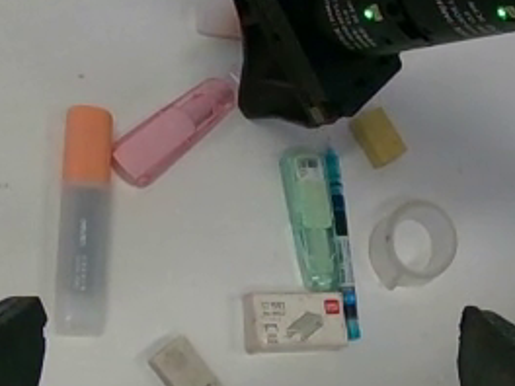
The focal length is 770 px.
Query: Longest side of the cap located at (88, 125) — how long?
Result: Probably 4.2 cm.
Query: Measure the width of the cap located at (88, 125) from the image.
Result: I'd put it at 2.4 cm.
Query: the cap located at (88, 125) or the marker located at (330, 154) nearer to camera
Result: I'd say the cap.
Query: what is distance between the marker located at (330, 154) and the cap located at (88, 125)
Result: Looks like 14.5 cm.
